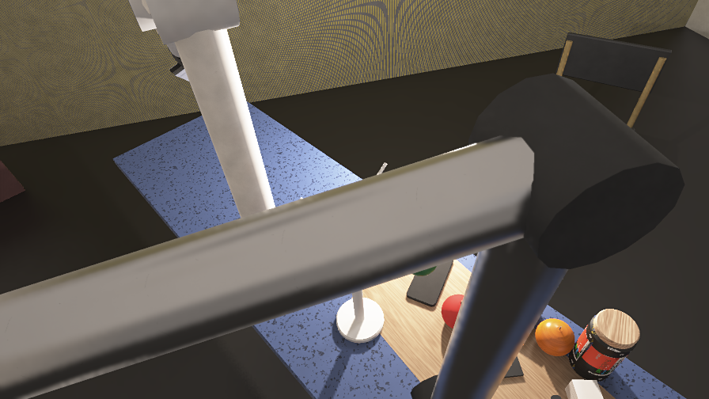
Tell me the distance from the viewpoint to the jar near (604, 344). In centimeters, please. 73.0 cm
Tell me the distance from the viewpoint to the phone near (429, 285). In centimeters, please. 98.1 cm
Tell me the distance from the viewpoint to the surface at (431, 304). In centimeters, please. 94.6 cm
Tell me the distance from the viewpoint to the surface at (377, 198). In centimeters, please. 25.3 cm
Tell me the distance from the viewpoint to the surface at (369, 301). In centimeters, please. 95.5 cm
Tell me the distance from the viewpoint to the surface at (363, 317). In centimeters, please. 91.3 cm
